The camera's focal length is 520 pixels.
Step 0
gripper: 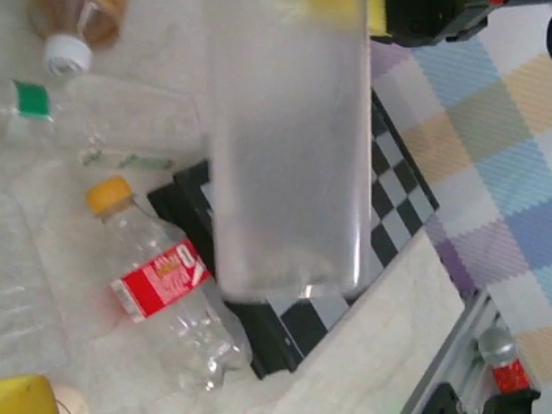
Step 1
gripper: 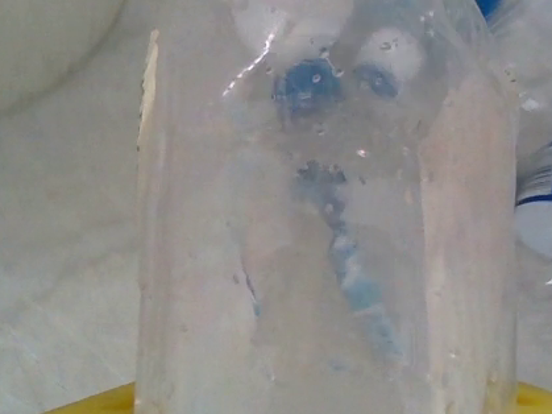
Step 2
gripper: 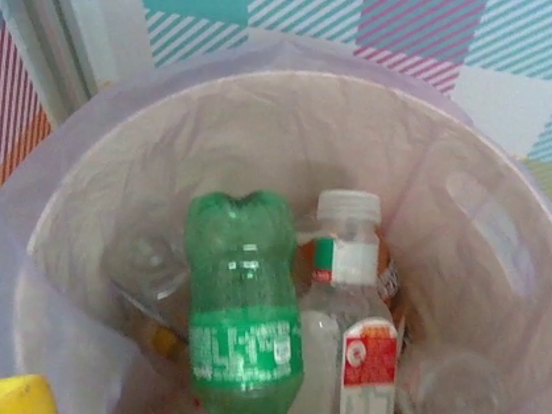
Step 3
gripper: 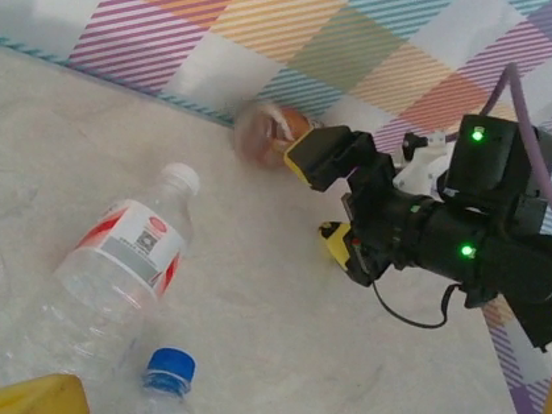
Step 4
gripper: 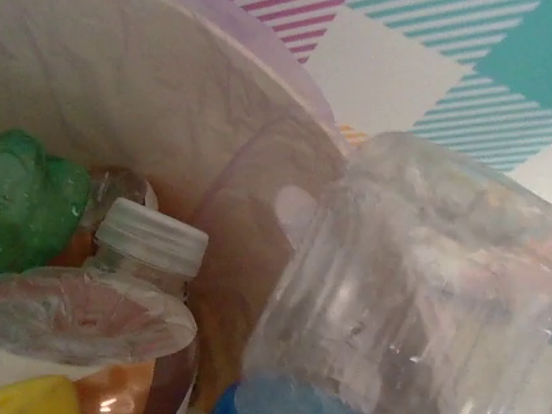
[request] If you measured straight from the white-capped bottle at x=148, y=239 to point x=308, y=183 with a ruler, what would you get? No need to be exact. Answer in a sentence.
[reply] Measured in 3D, the distance from the white-capped bottle at x=148, y=239 to point x=308, y=183 is 6 cm.
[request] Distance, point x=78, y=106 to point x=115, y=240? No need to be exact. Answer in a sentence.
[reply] The actual distance between point x=78, y=106 and point x=115, y=240 is close to 7 cm.
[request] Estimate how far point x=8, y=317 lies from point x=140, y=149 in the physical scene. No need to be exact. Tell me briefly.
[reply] The straight-line distance between point x=140, y=149 and point x=8, y=317 is 13 cm.
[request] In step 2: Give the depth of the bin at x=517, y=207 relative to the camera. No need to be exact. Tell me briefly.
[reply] The bin at x=517, y=207 sits 28 cm from the camera.
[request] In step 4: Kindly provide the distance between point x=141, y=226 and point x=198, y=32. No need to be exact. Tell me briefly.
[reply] The distance separating point x=141, y=226 and point x=198, y=32 is roughly 7 cm.
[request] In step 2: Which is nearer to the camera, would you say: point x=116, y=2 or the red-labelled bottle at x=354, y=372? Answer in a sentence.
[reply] Comparing how far point x=116, y=2 and the red-labelled bottle at x=354, y=372 are from the camera, the nearer is the red-labelled bottle at x=354, y=372.
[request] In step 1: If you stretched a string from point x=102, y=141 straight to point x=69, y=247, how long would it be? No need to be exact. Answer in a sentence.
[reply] The segment joining point x=102, y=141 and point x=69, y=247 has a length of 5 cm.
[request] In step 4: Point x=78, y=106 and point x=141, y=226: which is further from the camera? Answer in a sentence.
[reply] Of point x=78, y=106 and point x=141, y=226, the one with the larger depth is point x=78, y=106.
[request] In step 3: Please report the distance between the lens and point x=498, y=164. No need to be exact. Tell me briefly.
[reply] The distance between the lens and point x=498, y=164 is 35 cm.
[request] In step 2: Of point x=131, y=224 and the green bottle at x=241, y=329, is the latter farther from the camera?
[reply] No
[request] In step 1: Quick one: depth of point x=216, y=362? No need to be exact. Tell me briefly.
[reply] The range from the camera to point x=216, y=362 is 6 cm.
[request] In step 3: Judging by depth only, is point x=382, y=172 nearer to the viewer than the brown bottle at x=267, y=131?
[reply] Yes
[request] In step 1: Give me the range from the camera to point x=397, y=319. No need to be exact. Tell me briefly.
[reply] Point x=397, y=319 lies at roughly 6 cm from the camera.
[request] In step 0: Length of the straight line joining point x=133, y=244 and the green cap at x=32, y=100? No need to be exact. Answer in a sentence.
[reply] The Euclidean distance from point x=133, y=244 to the green cap at x=32, y=100 measures 11 cm.
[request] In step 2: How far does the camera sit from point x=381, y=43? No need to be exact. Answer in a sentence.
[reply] The distance from the camera to point x=381, y=43 comes out to 40 cm.
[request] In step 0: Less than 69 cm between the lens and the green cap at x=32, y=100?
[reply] Yes
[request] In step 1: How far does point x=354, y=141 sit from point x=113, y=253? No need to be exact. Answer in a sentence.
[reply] The segment joining point x=113, y=253 and point x=354, y=141 has a length of 21 cm.
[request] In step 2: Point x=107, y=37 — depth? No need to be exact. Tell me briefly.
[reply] The distance between the lens and point x=107, y=37 is 46 cm.
